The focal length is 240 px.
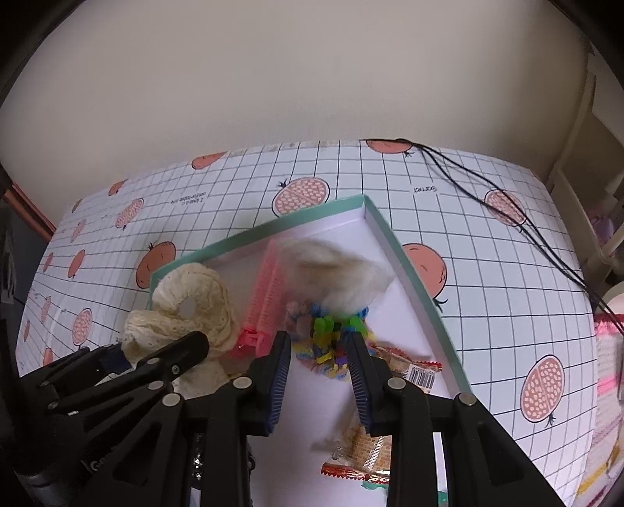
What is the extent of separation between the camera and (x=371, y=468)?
0.113 m

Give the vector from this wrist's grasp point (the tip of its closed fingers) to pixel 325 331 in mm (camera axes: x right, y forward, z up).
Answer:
(5, 25, -1)

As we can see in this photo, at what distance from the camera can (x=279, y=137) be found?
0.364 meters

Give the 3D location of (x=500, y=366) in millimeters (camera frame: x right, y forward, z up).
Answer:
(158, 149, -79)

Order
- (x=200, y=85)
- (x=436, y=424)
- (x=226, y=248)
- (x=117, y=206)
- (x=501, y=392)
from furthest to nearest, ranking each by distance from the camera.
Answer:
(x=117, y=206) > (x=200, y=85) > (x=226, y=248) > (x=501, y=392) > (x=436, y=424)

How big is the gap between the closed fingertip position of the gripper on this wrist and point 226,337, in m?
0.062

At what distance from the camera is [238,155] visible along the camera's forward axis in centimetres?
33.0

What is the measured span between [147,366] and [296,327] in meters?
0.105

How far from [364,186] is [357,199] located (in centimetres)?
5.9

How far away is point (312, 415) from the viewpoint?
15.6 centimetres

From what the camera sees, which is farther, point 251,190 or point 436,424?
point 251,190

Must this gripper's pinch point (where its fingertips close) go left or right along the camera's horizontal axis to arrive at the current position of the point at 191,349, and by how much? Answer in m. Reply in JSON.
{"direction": "left", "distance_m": 0.073}

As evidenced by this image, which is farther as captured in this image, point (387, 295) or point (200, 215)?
point (200, 215)

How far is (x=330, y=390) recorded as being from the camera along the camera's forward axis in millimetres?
164

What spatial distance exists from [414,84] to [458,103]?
0.251 feet

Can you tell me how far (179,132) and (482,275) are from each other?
0.531 meters

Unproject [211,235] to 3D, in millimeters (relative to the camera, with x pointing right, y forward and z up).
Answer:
(-120, 257, 45)

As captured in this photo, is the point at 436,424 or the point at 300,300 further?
the point at 300,300

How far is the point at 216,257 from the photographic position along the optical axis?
21.9 centimetres

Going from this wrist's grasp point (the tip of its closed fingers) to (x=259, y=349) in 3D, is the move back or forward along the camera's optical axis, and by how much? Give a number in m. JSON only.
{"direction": "forward", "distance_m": 0.033}

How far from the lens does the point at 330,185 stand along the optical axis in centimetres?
26.6

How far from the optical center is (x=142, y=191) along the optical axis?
34.7 cm

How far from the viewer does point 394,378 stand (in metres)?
0.077

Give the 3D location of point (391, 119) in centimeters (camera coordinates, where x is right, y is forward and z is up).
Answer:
(12.1, 31.1, 24.6)

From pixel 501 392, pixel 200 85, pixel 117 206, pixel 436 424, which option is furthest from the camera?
pixel 117 206

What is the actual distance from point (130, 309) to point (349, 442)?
0.900 feet

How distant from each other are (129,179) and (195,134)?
0.202 meters
